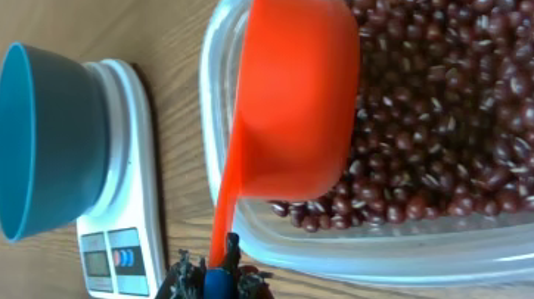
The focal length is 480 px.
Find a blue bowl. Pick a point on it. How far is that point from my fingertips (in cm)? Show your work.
Where the fingertips would meet: at (228, 290), depth ≈ 9.5 cm
Blue bowl: at (50, 128), depth ≈ 34.4 cm
Ahead = object depth - fingertip depth = 34.4 - 9.5 = 24.9 cm
Right of the fingertips ≈ -12.8 cm
Down from the fingertips ≈ -2.4 cm
Straight-line distance = √(ahead² + right² + down²) = √(24.9² + (-12.8)² + (-2.4)²) = 28.1 cm
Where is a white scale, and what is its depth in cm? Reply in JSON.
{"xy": [120, 227], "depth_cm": 40.9}
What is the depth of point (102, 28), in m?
0.53
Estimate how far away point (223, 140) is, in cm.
20.7
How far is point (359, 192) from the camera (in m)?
0.18
